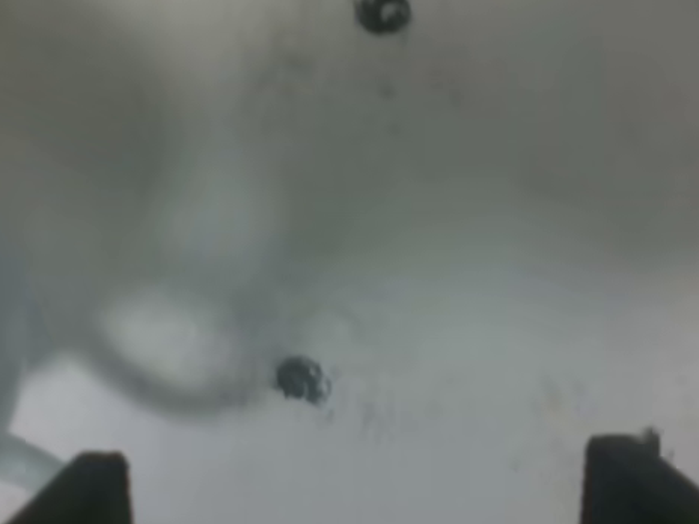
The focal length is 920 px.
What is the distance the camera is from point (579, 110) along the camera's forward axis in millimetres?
169

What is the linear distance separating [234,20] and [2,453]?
9.4cm

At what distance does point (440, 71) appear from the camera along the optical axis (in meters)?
0.17

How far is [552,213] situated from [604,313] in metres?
0.02

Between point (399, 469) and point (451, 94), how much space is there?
0.07m

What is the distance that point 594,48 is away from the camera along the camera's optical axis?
0.17m

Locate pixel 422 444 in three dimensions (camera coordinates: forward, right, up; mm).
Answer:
(181, 14, -36)

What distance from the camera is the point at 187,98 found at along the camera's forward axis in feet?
0.54

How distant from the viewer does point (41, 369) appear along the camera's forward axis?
0.17 meters

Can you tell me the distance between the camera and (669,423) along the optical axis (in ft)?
0.60

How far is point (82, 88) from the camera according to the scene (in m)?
0.16

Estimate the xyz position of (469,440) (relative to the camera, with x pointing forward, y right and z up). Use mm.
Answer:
(181, 23, -35)

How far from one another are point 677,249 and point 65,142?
115 millimetres

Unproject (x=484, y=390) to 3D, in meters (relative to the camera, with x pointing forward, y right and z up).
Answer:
(0.179, 0.026, -0.025)

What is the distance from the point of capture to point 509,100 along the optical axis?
0.17 meters

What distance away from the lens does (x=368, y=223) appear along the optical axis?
0.17 m

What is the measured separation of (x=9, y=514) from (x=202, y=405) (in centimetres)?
4.4

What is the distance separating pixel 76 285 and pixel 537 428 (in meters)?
0.09
